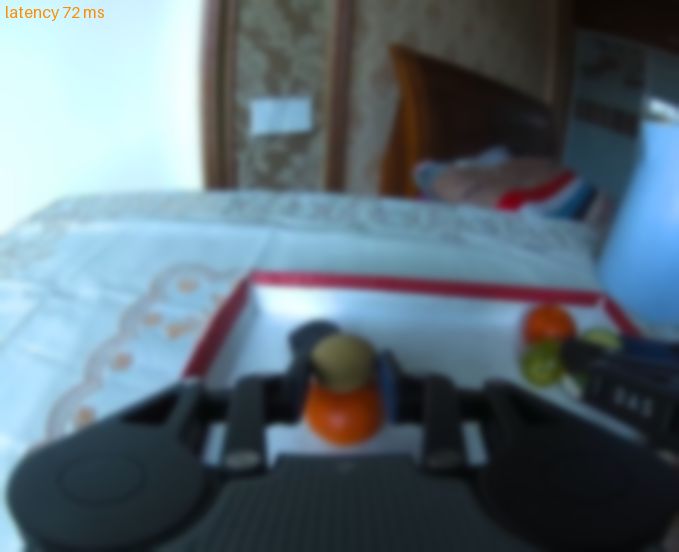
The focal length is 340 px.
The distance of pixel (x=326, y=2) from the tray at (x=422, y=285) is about 88 cm.
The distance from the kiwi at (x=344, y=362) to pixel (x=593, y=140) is 377 cm.
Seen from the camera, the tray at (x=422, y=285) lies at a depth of 26 cm.
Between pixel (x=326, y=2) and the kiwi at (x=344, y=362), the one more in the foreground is the kiwi at (x=344, y=362).
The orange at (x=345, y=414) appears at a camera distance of 16 cm.
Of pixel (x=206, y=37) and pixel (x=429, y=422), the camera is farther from pixel (x=206, y=37).
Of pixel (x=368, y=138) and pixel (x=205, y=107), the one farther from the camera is pixel (x=368, y=138).
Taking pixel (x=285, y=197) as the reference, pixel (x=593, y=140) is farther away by 205 cm.
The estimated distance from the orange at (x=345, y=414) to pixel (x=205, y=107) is 74 cm.
